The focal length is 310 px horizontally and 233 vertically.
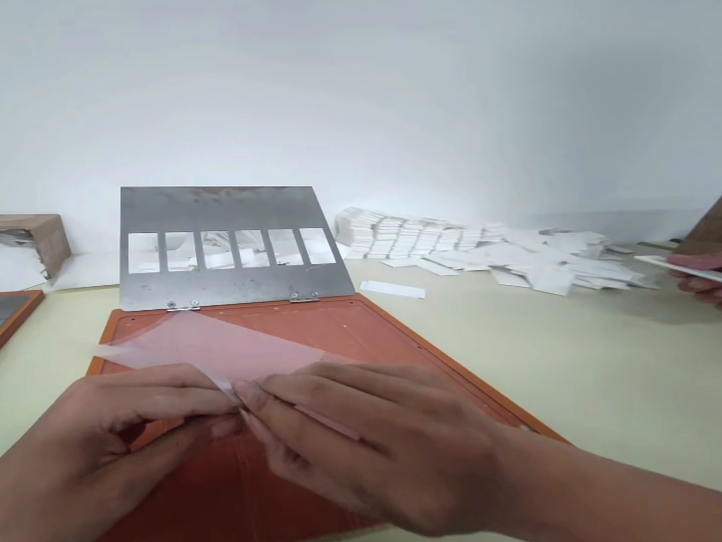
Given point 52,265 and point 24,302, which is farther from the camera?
point 52,265

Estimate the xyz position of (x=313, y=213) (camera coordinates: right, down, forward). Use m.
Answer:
(-0.068, -0.114, 0.473)

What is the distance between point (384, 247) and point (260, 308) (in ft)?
1.16

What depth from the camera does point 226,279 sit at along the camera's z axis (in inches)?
13.81

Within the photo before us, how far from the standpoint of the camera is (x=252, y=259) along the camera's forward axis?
44.5cm

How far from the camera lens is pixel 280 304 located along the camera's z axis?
0.37 meters

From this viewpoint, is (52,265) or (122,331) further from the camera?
(52,265)

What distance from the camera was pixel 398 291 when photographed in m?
0.49

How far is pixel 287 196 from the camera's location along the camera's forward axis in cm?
46.8

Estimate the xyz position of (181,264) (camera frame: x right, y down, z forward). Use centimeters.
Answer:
(-27.0, -1.7, 43.6)

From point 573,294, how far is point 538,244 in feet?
0.64

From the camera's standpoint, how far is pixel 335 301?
399 millimetres

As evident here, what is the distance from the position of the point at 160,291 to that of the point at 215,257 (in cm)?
15.4

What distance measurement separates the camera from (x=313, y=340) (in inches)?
11.88

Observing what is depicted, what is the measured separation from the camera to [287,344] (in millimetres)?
286

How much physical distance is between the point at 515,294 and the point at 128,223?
1.782 ft

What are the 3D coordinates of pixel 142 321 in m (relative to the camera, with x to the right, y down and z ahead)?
(-0.219, 0.070, 0.272)

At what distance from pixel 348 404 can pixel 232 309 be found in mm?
251

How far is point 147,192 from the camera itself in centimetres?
37.1

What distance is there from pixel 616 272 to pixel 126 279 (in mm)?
727
